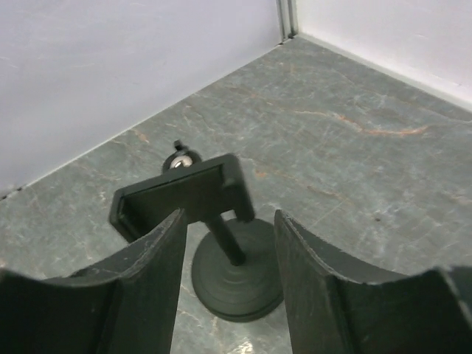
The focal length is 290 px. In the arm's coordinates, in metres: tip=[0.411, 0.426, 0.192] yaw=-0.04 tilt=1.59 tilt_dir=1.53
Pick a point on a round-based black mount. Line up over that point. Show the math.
Round-based black mount: pixel (243, 293)
Spot straight below the gripper: (269, 316)
Gap right in the image ≈ -0.022 m
Gap up in the image ≈ 0.020 m
Image right, in the arm's axes = (cos(yaw), sin(yaw)) = (cos(-0.04), sin(-0.04)) = (0.999, -0.040)
Image up, in the arm's axes = (-sin(yaw), cos(yaw)) = (0.040, 0.999)
Move = gap right × image right + gap up × image up = -0.022 × (0.999, -0.040) + 0.020 × (0.040, 0.999) = (-0.021, 0.021) m
Goal = tip + move = (0.411, 0.426) + (-0.021, 0.021) = (0.390, 0.447) m
Distance to move = √((-0.021)² + 0.021²) = 0.030 m
Lined up before the move (within 0.02 m)? 0.030 ≥ 0.02, so no
